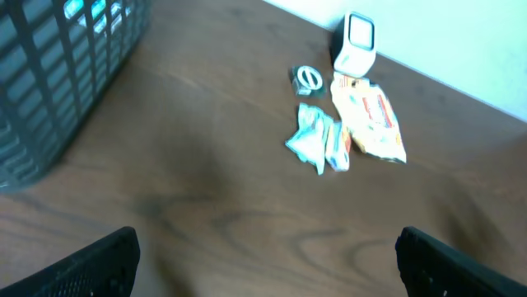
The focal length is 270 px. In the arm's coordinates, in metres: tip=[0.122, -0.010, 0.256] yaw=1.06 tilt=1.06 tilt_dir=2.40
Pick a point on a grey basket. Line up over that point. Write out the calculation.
Grey basket: pixel (64, 49)
Spot straight below the gripper: (176, 291)
Offset right in the picture ≈ -0.137 m
Offset up in the picture ≈ 0.162 m
Picture right, in the arm's axes = (cos(yaw), sin(yaw)) = (cos(1.06), sin(1.06)) = (0.489, 0.872)
Picture up, in the arm's axes = (-sin(yaw), cos(yaw)) = (-0.872, 0.489)
Move = offset right * picture right + offset up * picture up = -0.137 * (0.489, 0.872) + 0.162 * (-0.872, 0.489) = (-0.208, -0.040) m
Goal = tip + move = (0.122, -0.010) + (-0.208, -0.040) = (-0.086, -0.050) m
Length of the move = sqrt((-0.208)^2 + (-0.040)^2) = 0.212 m
Lined up already (within 0.02 m)? 0.212 >= 0.02, so no
